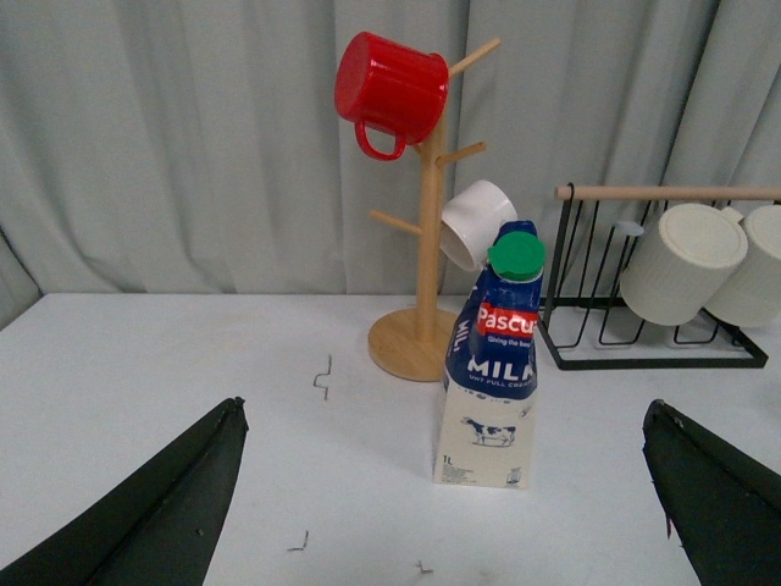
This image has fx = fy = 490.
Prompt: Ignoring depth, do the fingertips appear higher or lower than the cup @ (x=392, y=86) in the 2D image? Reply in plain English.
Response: In the 2D image, the fingertips appear lower than the cup @ (x=392, y=86).

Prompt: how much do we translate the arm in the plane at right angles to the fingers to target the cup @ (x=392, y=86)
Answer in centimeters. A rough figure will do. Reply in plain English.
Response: Slide 1 cm to the left and 3 cm up.

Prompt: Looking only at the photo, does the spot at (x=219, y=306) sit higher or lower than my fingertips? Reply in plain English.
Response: In the photo, the spot at (x=219, y=306) appears higher than the fingertips.

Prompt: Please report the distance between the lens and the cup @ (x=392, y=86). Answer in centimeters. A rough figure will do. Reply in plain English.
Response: I'd say 36 cm.

